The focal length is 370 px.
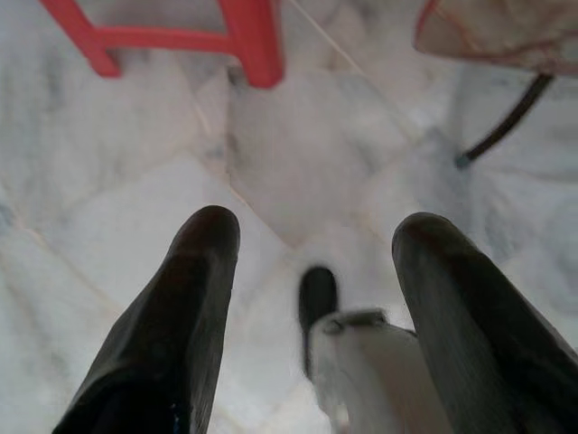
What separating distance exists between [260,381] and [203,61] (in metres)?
0.569

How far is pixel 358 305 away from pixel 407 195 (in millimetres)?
211

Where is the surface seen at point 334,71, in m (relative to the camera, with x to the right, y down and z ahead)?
(0.073, -0.257, 0.652)

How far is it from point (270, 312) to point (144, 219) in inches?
10.76

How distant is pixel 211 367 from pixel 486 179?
68.4 centimetres

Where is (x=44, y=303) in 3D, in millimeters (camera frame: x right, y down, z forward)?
(-436, 152, 636)

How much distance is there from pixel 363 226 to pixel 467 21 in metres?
0.370

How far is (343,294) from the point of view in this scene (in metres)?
0.639

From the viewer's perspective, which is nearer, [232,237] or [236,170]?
[232,237]

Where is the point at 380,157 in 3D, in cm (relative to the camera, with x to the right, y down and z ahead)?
(15.4, -10.3, 65.0)

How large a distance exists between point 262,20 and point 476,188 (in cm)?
45.5

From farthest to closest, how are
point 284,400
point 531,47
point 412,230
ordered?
1. point 284,400
2. point 531,47
3. point 412,230

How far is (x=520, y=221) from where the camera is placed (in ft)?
2.132

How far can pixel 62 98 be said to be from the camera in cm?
64.8

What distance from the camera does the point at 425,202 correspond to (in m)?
0.648

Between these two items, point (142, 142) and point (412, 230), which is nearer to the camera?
point (412, 230)

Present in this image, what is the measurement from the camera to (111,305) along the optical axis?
25.06 inches

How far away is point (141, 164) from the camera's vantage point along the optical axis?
64.4cm

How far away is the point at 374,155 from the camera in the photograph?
25.57 inches

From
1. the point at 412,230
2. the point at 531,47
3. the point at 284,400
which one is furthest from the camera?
the point at 284,400

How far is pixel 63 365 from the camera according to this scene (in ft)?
2.078

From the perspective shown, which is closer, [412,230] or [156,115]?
[412,230]

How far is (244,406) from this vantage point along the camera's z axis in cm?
63.0
